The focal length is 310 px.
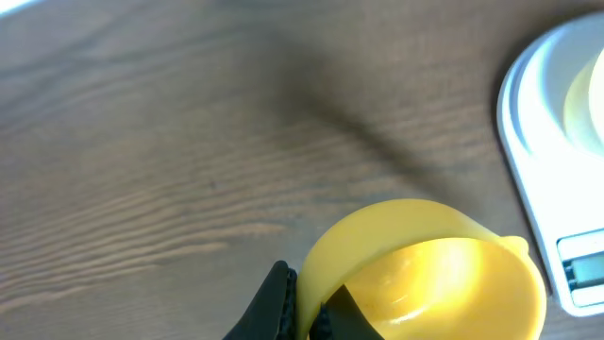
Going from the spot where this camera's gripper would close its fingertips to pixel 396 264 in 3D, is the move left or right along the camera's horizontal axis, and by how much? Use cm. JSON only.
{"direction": "right", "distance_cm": 3.2}

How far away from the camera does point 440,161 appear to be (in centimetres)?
27.4

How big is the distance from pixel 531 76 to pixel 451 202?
117 millimetres

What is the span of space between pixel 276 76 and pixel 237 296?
8.47 inches

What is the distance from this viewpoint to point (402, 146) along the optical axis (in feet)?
0.919

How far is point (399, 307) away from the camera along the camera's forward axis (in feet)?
0.359

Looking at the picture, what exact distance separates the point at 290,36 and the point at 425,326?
28.3 cm

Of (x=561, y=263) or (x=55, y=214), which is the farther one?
(x=55, y=214)

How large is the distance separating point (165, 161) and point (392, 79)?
23.9 cm

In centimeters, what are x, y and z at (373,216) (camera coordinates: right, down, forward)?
(1.9, 1.3, 8.7)

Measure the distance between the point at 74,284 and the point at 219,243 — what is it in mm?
165

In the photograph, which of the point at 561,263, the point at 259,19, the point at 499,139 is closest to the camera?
the point at 561,263

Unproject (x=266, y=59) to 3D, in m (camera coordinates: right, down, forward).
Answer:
(-0.039, -0.113, 0.311)

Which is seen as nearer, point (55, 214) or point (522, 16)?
point (522, 16)

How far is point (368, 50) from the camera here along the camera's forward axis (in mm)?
296

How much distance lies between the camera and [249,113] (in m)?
0.306

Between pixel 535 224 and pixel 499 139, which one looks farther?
pixel 499 139

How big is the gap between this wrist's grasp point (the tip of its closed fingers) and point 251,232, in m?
0.204

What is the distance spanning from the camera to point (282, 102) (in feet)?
0.994

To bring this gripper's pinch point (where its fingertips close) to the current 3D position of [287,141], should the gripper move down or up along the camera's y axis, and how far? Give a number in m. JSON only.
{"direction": "up", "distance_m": 0.062}

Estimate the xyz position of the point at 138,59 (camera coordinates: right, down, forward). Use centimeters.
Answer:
(-18.3, -12.1, 33.4)

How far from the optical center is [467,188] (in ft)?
0.878

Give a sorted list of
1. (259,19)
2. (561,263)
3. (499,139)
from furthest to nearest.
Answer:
1. (259,19)
2. (499,139)
3. (561,263)

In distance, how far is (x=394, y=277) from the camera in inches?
4.15

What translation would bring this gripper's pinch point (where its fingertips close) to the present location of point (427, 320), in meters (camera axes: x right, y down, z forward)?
(0.046, 0.021, 0.015)

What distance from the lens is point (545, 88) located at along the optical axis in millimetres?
231

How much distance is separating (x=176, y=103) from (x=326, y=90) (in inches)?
6.20
